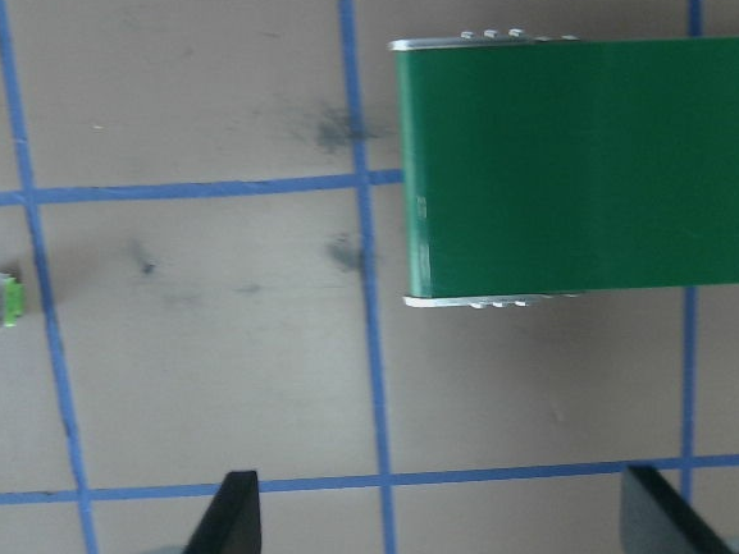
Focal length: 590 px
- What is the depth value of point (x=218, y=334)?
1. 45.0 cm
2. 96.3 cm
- 1
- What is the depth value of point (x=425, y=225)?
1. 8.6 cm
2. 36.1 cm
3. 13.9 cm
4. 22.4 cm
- 2
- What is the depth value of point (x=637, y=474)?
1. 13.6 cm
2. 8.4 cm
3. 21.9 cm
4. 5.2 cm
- 1
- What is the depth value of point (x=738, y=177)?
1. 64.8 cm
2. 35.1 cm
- 2
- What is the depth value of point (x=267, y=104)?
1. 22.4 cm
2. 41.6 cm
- 2
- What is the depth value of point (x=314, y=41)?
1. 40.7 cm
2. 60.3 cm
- 1
